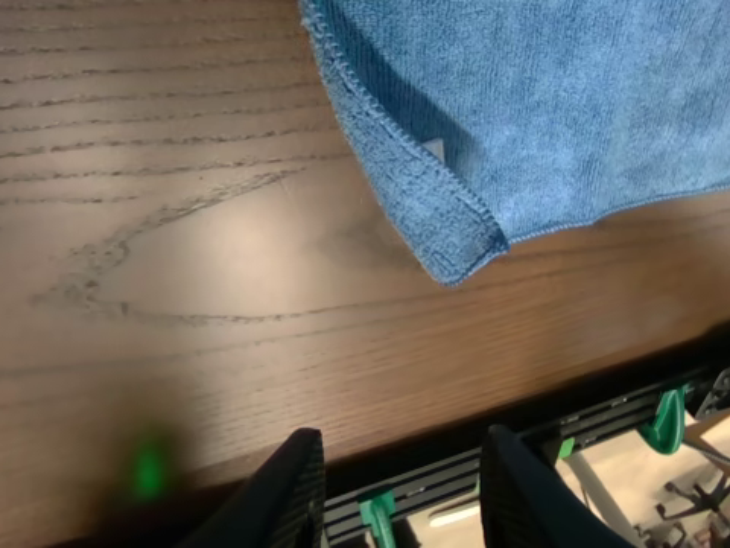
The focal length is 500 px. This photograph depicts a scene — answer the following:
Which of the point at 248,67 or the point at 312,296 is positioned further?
the point at 312,296

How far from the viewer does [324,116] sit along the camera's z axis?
0.579 ft

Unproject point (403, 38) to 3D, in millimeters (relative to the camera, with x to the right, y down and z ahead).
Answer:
(13, -80, 166)

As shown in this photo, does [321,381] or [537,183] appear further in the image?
[321,381]

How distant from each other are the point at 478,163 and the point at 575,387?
213 mm

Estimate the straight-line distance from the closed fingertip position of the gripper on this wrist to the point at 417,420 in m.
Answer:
0.223

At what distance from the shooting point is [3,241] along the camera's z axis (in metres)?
0.172

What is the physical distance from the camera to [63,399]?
21.9 cm

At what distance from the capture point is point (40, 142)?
0.157 m

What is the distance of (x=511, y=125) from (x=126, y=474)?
9.91 inches

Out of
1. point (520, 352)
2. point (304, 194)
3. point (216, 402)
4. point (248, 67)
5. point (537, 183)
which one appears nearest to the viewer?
point (248, 67)

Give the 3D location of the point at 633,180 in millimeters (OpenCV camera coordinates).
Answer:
(133, -46, 235)

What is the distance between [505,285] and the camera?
257mm

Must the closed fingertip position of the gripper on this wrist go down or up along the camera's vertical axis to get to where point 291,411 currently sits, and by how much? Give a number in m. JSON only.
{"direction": "down", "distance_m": 0.040}

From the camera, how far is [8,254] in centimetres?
17.5

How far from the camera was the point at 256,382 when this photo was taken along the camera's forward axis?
247 millimetres

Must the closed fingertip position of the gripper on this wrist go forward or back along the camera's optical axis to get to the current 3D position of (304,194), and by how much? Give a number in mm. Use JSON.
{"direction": "forward", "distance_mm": 98}

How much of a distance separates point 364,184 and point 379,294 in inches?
2.34

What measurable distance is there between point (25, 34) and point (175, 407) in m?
0.164

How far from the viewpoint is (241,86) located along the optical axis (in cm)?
16.3

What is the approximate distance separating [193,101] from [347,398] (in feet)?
0.571

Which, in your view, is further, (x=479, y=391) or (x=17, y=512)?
(x=479, y=391)

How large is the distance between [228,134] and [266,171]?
0.061ft

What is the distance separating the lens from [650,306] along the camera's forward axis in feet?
1.020

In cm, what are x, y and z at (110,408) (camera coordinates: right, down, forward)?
(-11.5, 6.1, 23.0)

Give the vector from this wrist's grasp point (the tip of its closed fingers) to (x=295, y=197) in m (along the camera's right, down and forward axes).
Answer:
(-0.031, -0.063, 0.097)

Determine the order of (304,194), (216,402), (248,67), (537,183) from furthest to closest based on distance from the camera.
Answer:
(216,402)
(537,183)
(304,194)
(248,67)
